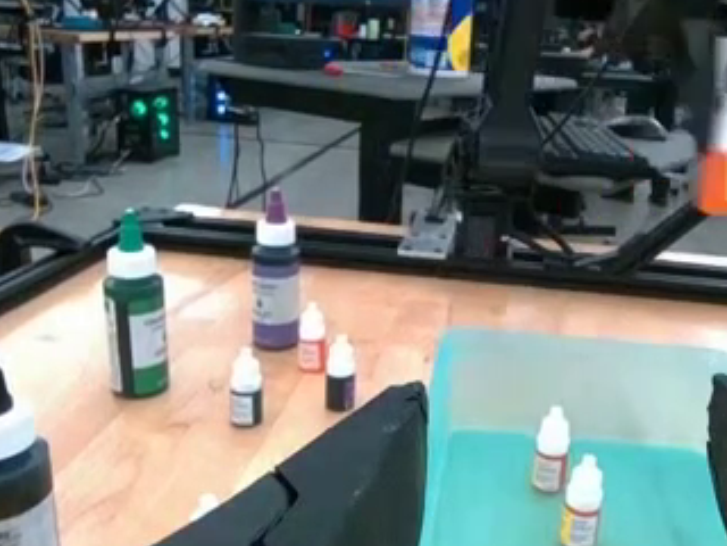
Range to the point at (500, 151) (millimetres)?
=> ~693 millimetres
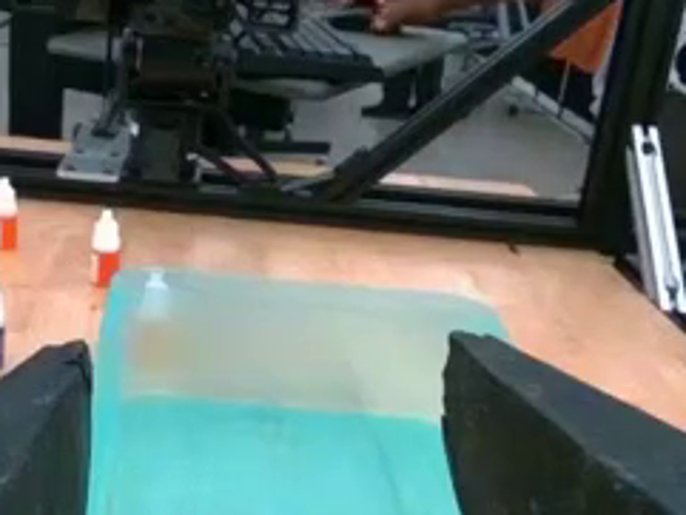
Range to the point at (229, 391) (millimetres)?
=> ~500 millimetres
